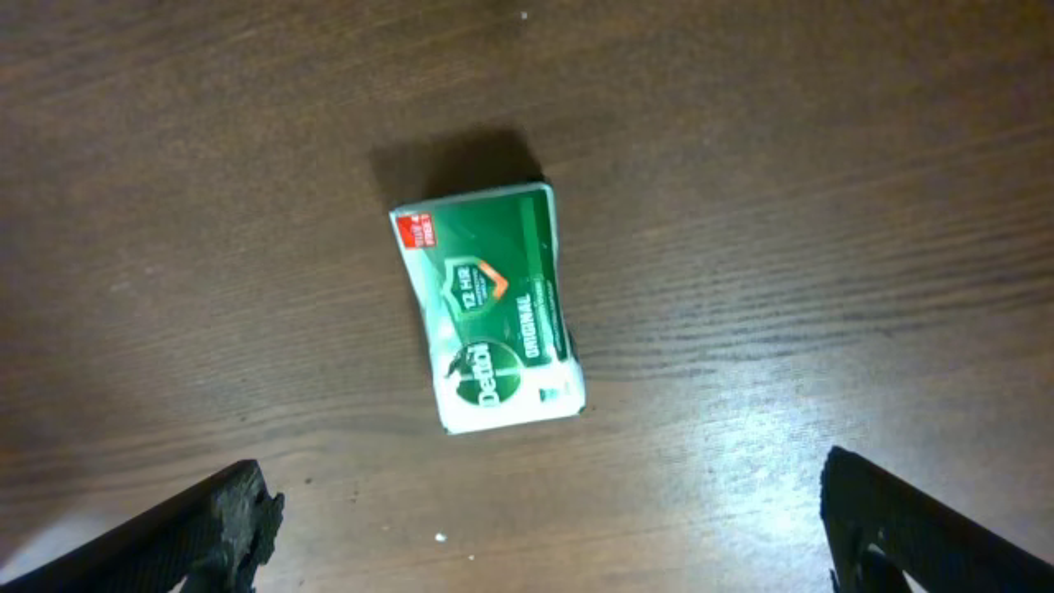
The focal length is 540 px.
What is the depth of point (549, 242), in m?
0.180
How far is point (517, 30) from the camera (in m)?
0.184
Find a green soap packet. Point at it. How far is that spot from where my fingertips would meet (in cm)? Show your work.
Where the fingertips would meet: at (521, 491), depth: about 9.5 cm
Green soap packet: at (478, 238), depth: about 17.8 cm
Ahead = object depth - fingertip depth = 17.8 - 9.5 = 8.3 cm
Right of the fingertips: about -1.4 cm
Down from the fingertips: about -5.4 cm
Straight-line distance = sqrt(ahead^2 + right^2 + down^2) = sqrt(8.3^2 + (-1.4)^2 + (-5.4)^2) = 10.0 cm
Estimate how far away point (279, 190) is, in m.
0.208
